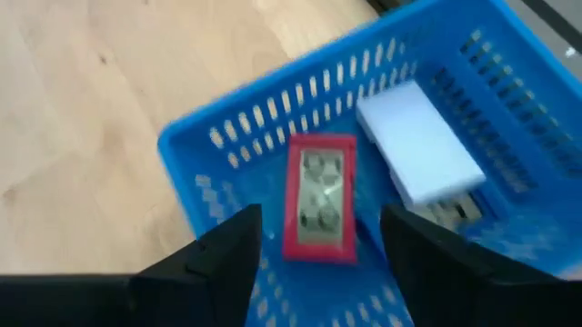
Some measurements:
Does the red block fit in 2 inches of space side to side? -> yes
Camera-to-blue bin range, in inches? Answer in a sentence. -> The z-distance from the camera to the blue bin is 5.3 inches.
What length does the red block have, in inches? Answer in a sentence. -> At full length, the red block measures close to 2.4 inches.
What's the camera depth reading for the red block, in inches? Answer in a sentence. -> Relative to the camera, the red block sits at a depth of 5.3 inches.
